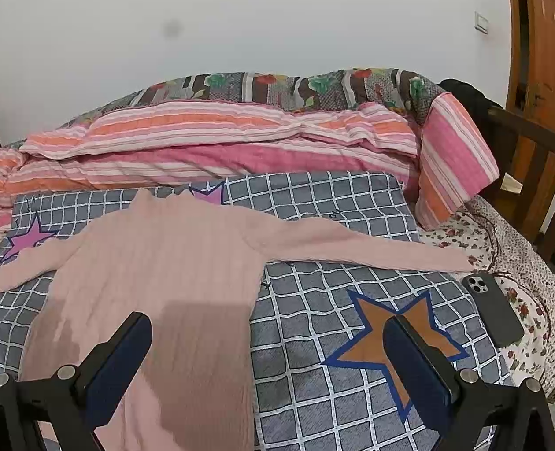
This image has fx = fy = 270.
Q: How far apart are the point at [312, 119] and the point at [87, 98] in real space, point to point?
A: 749 mm.
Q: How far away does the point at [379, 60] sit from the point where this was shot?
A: 671 mm.
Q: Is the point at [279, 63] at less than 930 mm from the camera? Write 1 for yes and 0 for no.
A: 1
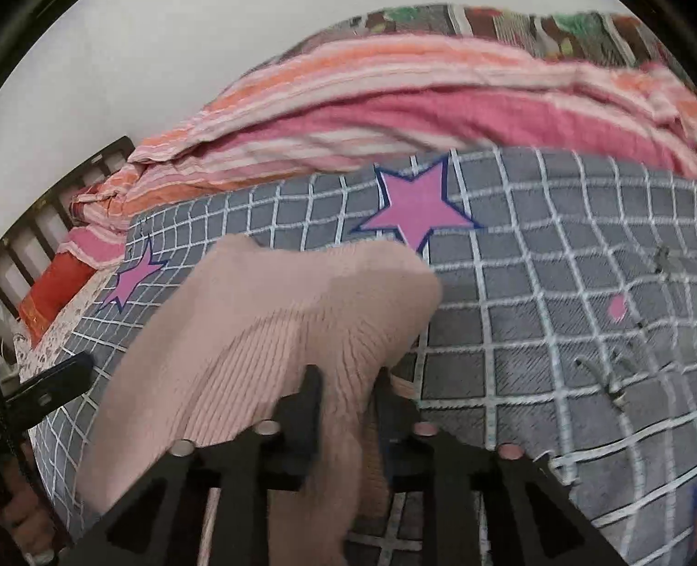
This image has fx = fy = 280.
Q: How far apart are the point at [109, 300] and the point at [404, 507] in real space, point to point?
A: 535 mm.
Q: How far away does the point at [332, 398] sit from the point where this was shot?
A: 102 mm.
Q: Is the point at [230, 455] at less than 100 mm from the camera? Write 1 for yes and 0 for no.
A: 1
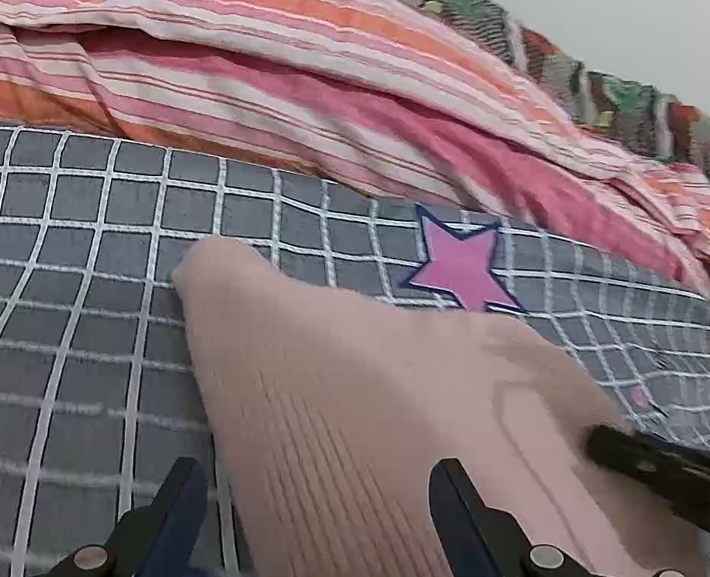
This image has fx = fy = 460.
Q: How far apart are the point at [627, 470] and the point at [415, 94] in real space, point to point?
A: 322 mm.
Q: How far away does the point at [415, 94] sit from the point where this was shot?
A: 369 mm.
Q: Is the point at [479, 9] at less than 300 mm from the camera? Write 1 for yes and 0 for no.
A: 0
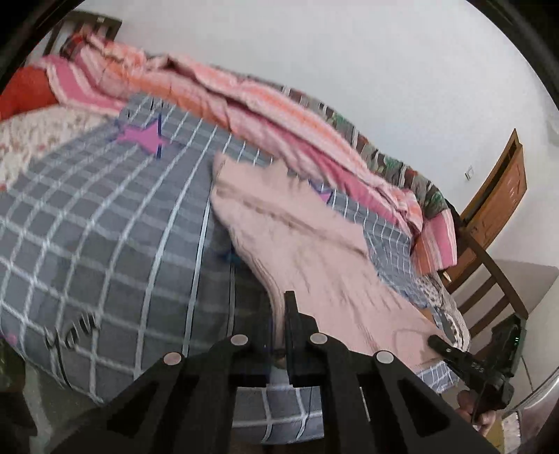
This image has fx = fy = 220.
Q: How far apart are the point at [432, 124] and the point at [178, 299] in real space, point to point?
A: 1159 mm.
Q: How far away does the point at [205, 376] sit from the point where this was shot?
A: 60 mm.
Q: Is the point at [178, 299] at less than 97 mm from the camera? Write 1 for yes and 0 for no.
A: 0
